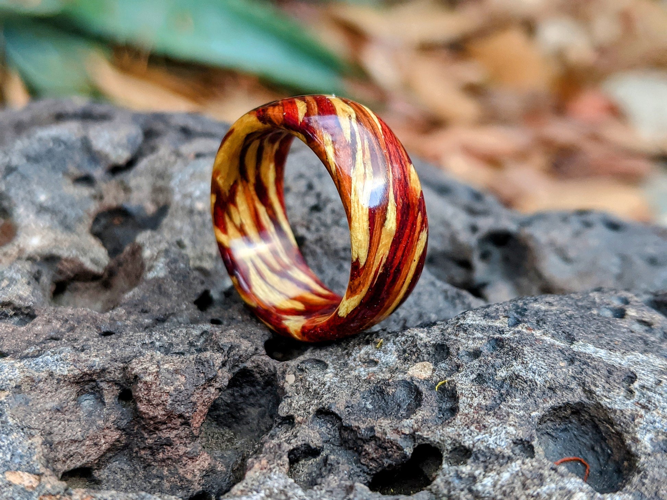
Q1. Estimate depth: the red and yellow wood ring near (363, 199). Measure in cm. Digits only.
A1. 7.8

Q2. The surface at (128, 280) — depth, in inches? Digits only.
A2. 3.7

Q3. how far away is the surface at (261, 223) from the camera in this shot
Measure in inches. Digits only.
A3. 3.9

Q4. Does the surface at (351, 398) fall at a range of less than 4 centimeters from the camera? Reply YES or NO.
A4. NO.

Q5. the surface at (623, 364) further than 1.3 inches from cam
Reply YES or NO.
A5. YES.

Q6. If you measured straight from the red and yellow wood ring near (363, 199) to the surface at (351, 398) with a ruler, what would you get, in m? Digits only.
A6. 0.018

